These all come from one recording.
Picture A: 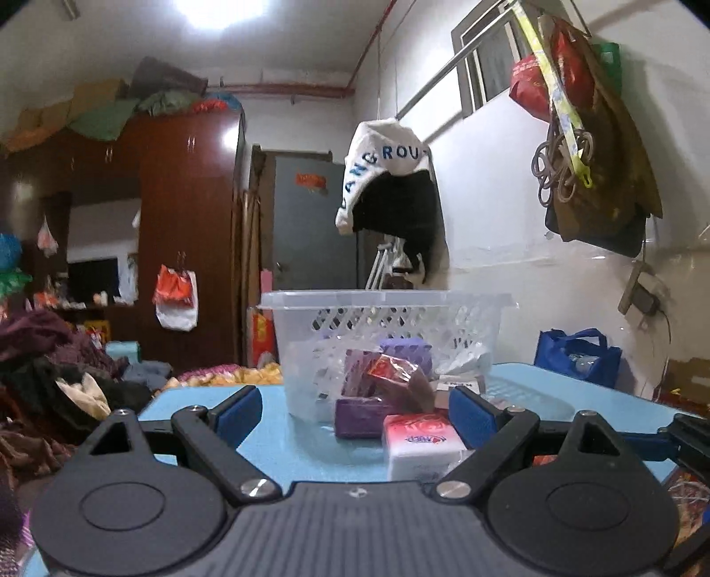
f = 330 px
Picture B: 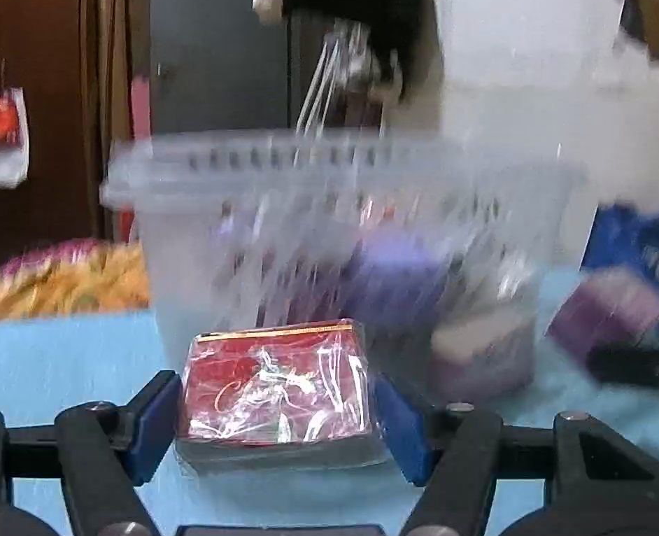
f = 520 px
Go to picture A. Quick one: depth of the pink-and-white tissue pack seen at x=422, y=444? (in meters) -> 0.213 m.
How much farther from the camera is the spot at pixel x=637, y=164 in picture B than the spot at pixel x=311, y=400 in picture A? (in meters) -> 0.473 m.
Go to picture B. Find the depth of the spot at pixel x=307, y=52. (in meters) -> 2.617 m.
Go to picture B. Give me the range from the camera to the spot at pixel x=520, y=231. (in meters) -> 0.298 m.
